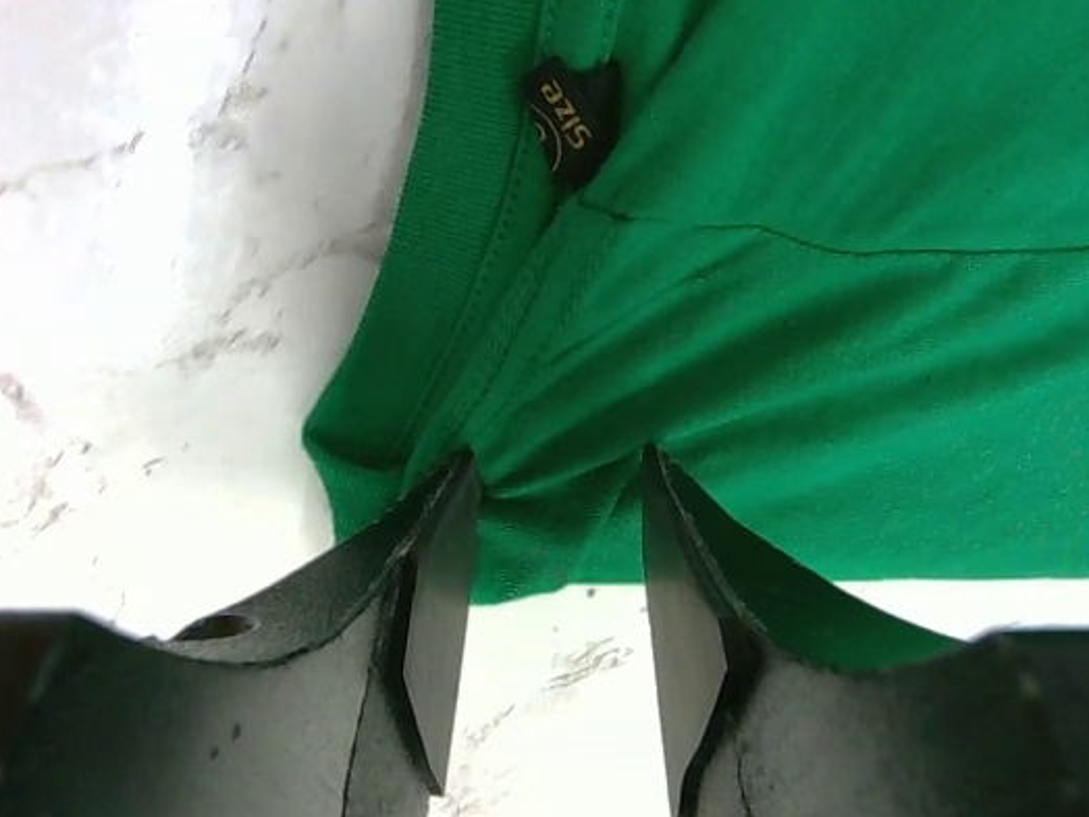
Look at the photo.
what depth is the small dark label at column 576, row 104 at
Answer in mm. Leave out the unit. 119
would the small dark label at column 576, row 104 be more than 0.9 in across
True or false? False
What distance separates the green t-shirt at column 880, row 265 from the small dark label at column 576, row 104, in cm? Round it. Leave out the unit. 7
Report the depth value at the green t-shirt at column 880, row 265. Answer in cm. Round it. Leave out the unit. 15
